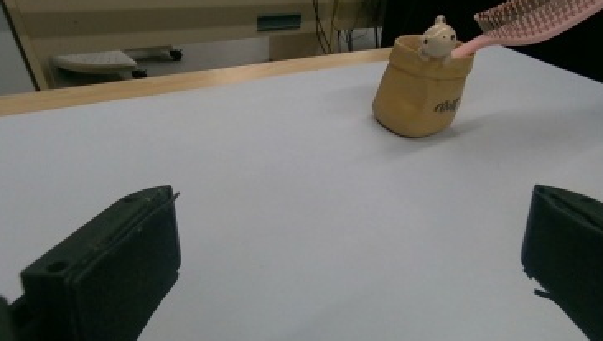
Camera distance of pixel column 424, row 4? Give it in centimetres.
Pixel column 424, row 4 sits about 144.4 centimetres away.
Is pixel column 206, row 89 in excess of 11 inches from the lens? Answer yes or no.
yes
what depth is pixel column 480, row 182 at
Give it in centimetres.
It's roughly 28.8 centimetres from the lens.
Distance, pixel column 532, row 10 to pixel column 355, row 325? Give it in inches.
Just about 11.9 inches.
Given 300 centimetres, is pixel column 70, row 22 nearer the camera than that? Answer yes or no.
yes
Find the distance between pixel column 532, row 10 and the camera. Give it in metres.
It's about 0.302 metres away.
